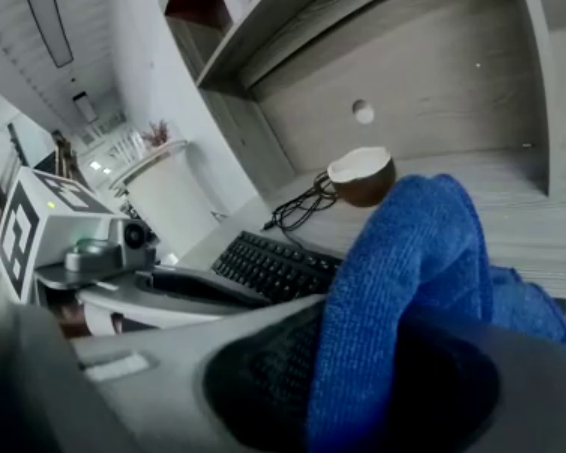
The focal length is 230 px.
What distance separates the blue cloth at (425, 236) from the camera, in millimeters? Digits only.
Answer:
75
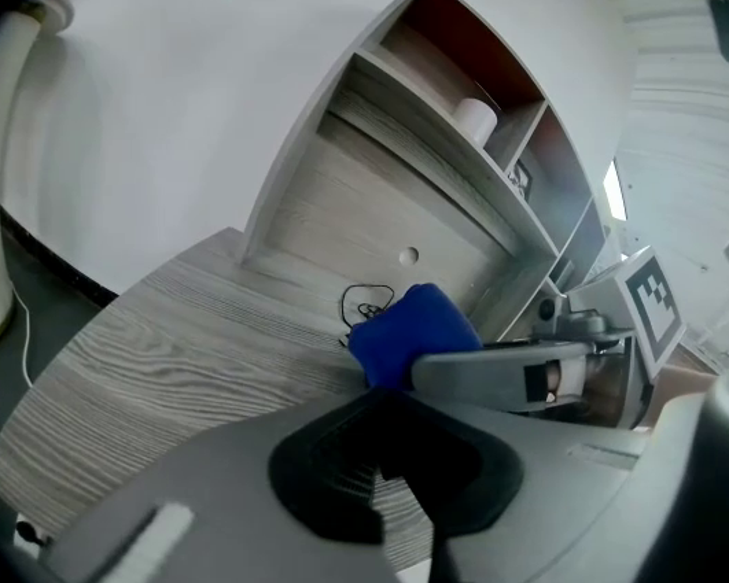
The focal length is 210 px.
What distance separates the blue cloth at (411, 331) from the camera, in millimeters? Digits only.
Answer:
131
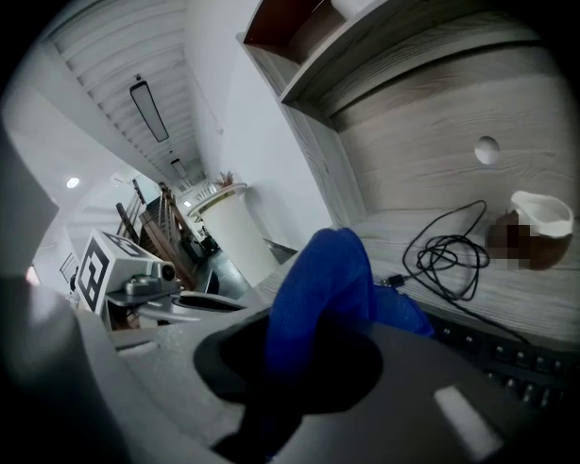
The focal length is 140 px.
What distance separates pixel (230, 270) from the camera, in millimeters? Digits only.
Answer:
2108
